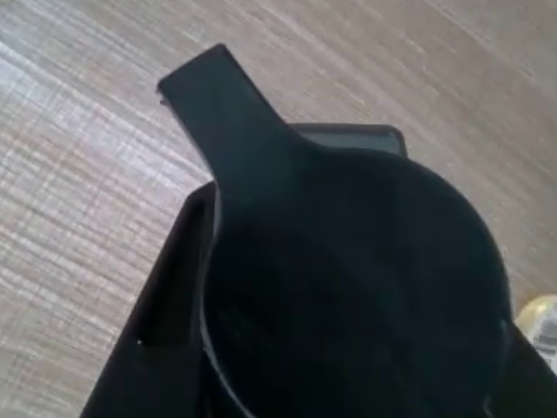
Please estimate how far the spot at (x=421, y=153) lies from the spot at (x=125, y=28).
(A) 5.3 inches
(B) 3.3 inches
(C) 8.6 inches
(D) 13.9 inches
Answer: (A) 5.3 inches
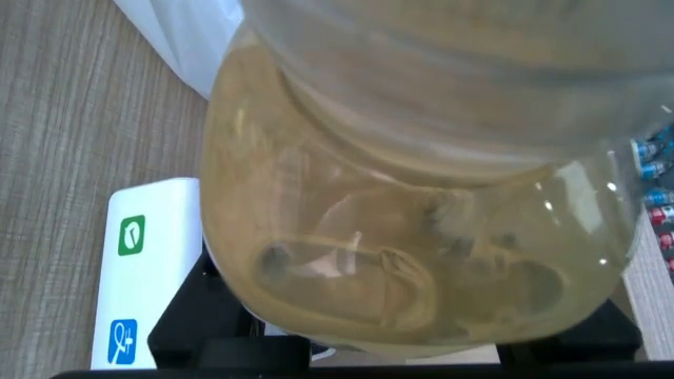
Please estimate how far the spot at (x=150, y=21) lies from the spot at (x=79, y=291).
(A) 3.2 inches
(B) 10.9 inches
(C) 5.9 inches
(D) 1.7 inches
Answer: (C) 5.9 inches
